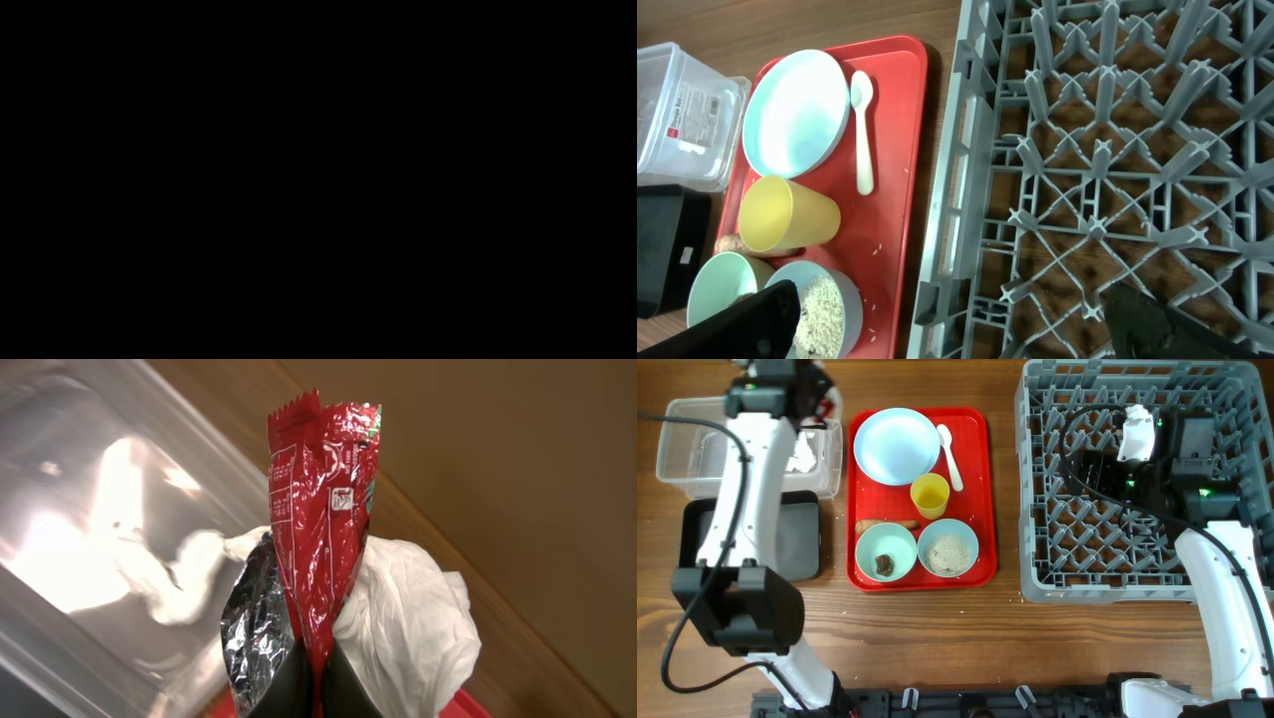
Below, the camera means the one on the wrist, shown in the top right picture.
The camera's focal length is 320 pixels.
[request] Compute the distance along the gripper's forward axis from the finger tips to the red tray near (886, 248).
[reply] 0.217m
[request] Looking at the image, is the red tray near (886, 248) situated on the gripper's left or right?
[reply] Left
